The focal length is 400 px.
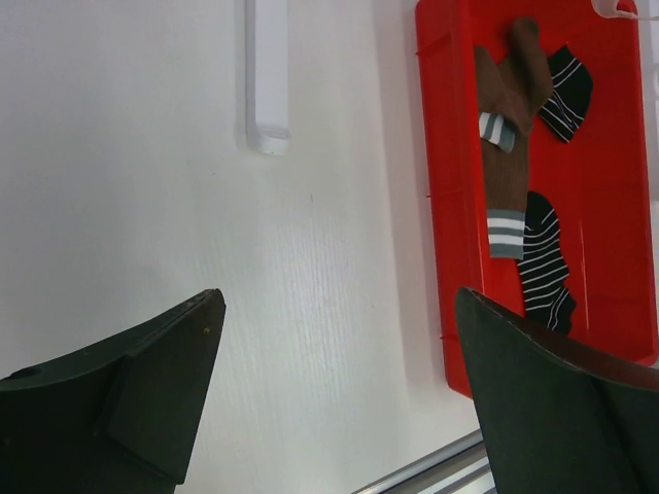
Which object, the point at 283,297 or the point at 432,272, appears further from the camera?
the point at 432,272

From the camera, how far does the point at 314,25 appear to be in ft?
1.18

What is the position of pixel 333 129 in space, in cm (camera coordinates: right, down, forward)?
(-0.2, -10.8, 36.7)

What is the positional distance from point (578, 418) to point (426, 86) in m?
0.39

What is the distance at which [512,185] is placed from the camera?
44.4cm

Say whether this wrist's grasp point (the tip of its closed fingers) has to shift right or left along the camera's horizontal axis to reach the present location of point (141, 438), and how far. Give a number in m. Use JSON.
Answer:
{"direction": "left", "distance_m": 0.044}

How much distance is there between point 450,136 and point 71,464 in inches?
14.61

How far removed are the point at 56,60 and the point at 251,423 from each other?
11.89 inches

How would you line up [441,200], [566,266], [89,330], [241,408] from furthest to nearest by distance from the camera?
[566,266]
[441,200]
[241,408]
[89,330]

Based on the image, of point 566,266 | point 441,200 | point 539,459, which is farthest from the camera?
point 566,266

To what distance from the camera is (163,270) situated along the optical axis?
0.979ft

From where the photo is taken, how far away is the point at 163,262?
29.8cm

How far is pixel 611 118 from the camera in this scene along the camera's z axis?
494 millimetres

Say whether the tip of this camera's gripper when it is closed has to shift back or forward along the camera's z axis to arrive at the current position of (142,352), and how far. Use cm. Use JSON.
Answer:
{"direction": "back", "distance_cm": 5.9}

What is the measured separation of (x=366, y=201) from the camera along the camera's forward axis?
38.2 cm

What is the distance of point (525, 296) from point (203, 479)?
387mm

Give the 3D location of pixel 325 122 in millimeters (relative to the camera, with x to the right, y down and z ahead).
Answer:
(-8, -113, 363)

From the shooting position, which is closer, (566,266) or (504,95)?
(504,95)

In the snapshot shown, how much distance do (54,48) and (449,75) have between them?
1.026 ft

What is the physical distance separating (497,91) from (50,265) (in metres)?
0.43

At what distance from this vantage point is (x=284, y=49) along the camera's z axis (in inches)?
12.91

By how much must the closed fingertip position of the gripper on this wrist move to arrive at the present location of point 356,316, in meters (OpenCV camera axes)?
(0.020, 0.045, 0.227)

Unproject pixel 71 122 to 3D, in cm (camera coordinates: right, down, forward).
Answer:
(-18.0, -8.5, 27.2)

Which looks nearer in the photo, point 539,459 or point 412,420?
point 539,459

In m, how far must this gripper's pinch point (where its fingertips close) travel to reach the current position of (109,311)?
0.21

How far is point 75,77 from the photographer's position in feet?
0.90

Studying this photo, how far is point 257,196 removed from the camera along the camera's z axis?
0.33 metres
